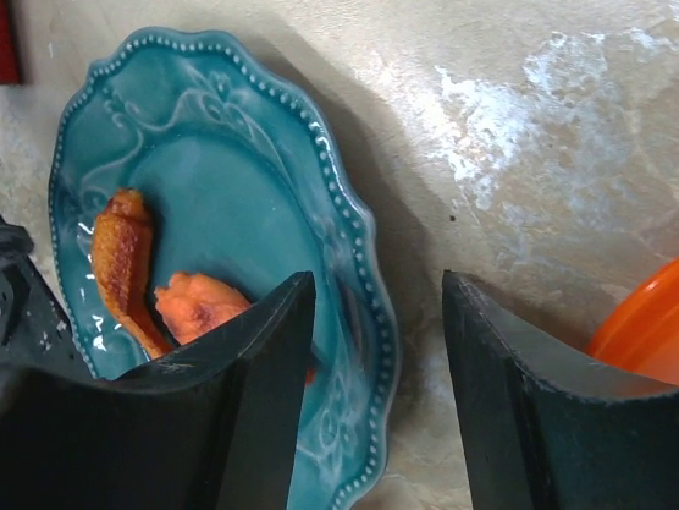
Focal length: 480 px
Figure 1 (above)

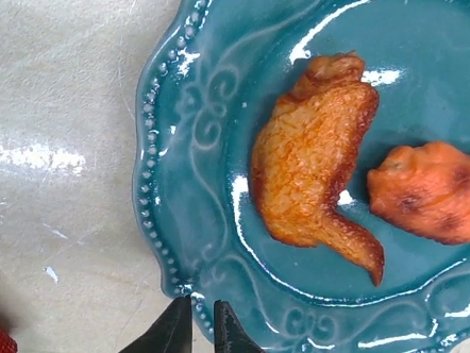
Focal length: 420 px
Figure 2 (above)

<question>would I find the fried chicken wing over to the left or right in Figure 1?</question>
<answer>left</answer>
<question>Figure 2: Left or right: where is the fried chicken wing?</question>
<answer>right</answer>
